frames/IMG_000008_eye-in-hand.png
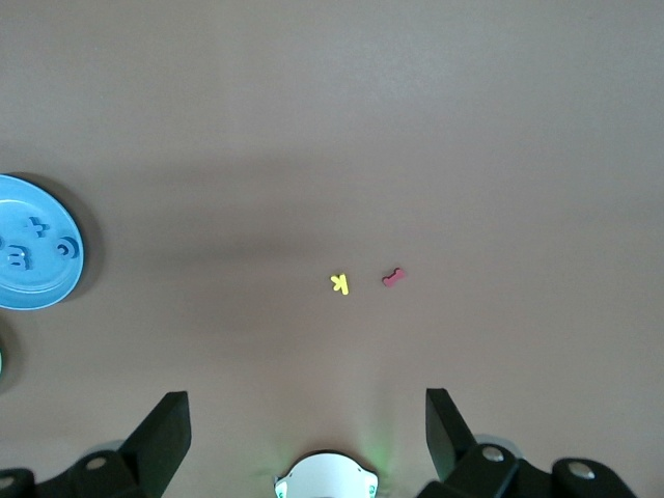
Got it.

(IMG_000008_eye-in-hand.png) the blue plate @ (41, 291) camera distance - 58.5 centimeters
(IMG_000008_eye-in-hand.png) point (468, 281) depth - 62.3 centimeters
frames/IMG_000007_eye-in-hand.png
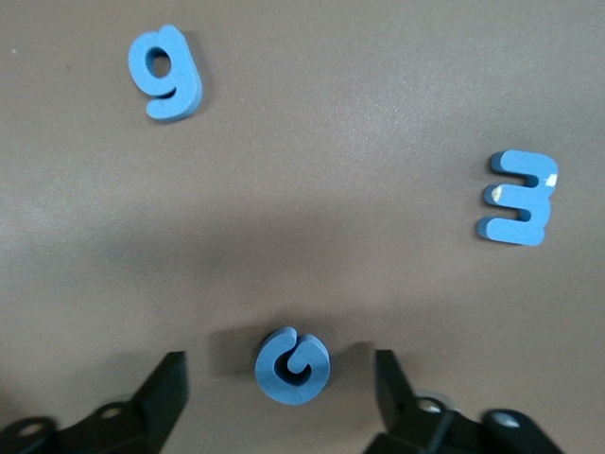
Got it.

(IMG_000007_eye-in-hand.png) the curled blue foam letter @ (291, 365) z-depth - 15.4 centimeters
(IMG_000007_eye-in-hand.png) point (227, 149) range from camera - 15.1 centimeters
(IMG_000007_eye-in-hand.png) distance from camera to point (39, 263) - 15.8 centimeters
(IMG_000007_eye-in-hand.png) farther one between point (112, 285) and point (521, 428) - Point (112, 285)
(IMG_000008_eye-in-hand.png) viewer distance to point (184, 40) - 49.8 centimeters
